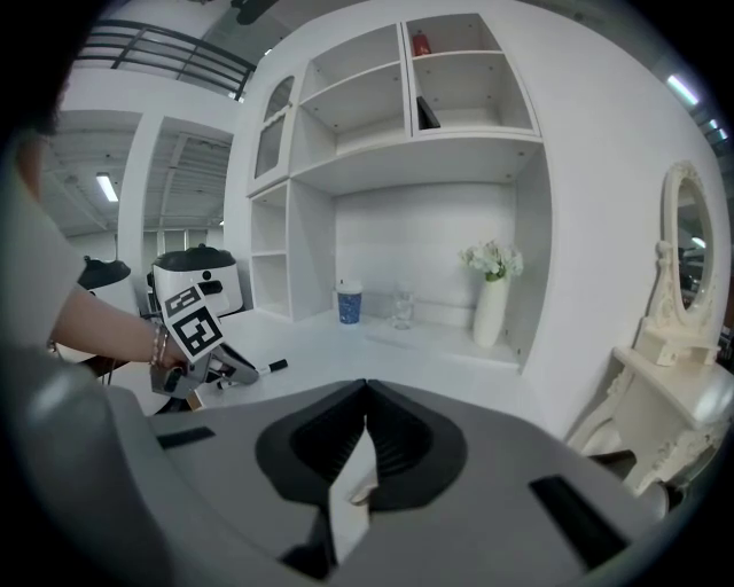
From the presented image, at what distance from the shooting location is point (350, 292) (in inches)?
20.90

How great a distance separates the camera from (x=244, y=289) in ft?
3.931

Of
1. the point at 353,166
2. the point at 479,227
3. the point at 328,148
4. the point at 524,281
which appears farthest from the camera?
the point at 328,148

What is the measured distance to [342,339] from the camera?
1.571 ft

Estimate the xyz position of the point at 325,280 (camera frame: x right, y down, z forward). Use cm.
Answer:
(-19.1, -6.3, 71.7)

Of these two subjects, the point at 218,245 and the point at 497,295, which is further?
the point at 218,245

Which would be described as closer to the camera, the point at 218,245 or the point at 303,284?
the point at 303,284

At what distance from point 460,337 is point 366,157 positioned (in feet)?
1.858

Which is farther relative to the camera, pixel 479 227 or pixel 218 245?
pixel 218 245

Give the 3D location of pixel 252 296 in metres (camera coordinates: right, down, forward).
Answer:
(-0.531, 0.005, 0.693)

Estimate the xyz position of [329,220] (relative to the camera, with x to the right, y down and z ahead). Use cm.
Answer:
(-17.1, -31.7, 68.8)

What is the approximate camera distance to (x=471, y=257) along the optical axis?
37.2cm

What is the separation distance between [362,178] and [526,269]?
55.9 cm

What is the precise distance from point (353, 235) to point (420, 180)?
0.331 metres

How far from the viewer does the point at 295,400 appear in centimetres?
7.6

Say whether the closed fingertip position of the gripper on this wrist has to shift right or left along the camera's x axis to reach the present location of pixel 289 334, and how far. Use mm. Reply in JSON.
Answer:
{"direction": "left", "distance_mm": 240}

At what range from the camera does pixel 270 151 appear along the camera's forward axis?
49.6cm

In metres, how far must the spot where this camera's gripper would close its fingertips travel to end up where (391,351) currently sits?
0.334

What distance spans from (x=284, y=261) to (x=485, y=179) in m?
0.899

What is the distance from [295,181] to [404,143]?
0.381 metres

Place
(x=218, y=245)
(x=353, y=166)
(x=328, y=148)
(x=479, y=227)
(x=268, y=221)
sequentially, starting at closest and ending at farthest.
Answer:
(x=353, y=166), (x=479, y=227), (x=328, y=148), (x=268, y=221), (x=218, y=245)

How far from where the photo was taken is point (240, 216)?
1089mm

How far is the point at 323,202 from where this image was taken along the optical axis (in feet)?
2.099

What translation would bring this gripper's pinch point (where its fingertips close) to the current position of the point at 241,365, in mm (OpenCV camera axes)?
(-210, 65, 133)

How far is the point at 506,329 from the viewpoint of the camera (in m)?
0.446

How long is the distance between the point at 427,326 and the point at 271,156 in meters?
0.852

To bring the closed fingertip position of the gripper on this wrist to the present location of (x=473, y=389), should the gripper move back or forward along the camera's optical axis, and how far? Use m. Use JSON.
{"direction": "forward", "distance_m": 0.171}
